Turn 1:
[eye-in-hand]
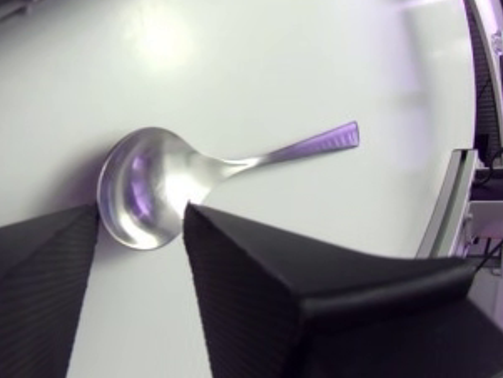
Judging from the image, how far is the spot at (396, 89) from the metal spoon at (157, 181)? Roughly 26.9 centimeters in a straight line.
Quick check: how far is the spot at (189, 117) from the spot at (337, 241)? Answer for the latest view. Best guess: 14.5 centimeters.
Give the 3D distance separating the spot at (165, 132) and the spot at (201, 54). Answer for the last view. About 4.8 centimeters apart.
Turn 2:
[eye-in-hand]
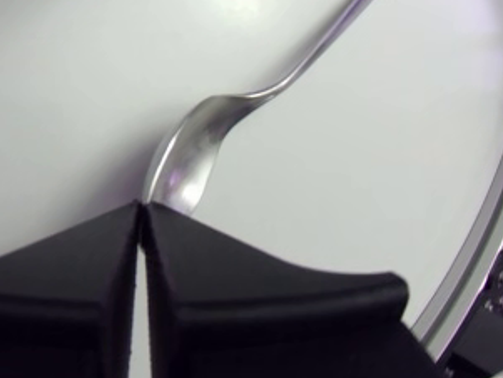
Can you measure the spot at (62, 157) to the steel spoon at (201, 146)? Somewhere around 5.3 centimeters.
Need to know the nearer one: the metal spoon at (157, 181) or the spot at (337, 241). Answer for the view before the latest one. The metal spoon at (157, 181) is closest.
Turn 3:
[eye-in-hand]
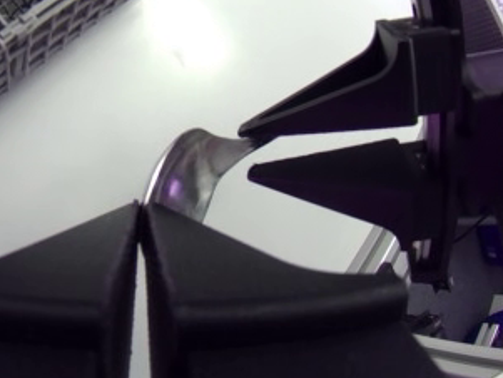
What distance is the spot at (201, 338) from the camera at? It's roughly 4.1 centimeters from the lens.
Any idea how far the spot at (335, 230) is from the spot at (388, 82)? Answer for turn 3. My estimate is 28.9 centimeters.
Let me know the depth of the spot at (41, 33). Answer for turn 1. About 10.8 centimeters.
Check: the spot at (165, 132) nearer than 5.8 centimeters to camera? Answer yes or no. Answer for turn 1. No
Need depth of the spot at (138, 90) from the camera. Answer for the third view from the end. Somewhere near 13.8 centimeters.
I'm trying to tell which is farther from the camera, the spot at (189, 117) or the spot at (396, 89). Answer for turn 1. The spot at (396, 89) is the farther one.
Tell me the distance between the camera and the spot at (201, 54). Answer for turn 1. Its depth is about 16.0 centimeters.
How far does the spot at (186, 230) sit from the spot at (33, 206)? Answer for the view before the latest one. I'd say 7.6 centimeters.
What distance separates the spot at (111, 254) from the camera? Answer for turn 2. The spot at (111, 254) sits about 6.4 centimeters away.
